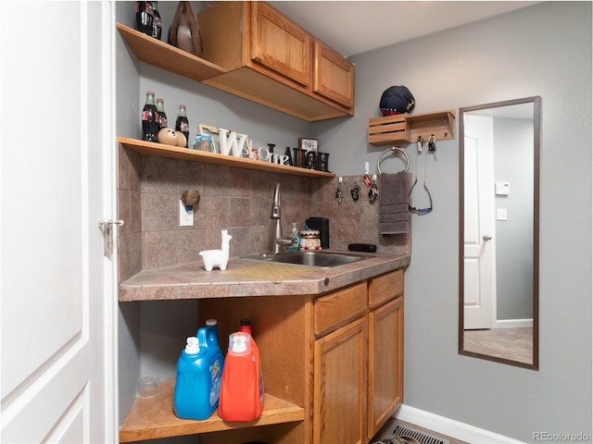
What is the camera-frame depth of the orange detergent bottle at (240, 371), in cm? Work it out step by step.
Edge pixels: (246, 332), (239, 423)
Real size parallel to the image plane ≈ 32.2 cm
Size in pixels = √((246 - 239)² + (423 - 332)²) = 91 px
Focal length ≈ 330 px
Distance = focal length × real size / size in pixels = 330 × 32.2 / 91 = 116.8 cm
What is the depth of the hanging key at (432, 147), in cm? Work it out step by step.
Edge pixels: (434, 134), (434, 158)
Real size parallel to the image plane ≈ 14.3 cm
Size in pixels = 158 - 134 = 24 px
Distance = focal length × real size / size in pixels = 330 × 14.3 / 24 = 196.6 cm
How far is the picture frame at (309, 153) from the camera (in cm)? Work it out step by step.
Edge pixels: (308, 137), (308, 168)
Real size parallel to the image plane ≈ 21.9 cm
Size in pixels = 168 - 137 = 31 px
Distance = focal length × real size / size in pixels = 330 × 21.9 / 31 = 233.1 cm
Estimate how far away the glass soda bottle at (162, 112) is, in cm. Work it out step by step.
Edge pixels: (160, 97), (163, 128)
Real size parallel to the image plane ≈ 13.1 cm
Size in pixels = √((163 - 160)² + (128 - 97)²) = 31 px
Distance = focal length × real size / size in pixels = 330 × 13.1 / 31 = 139.5 cm
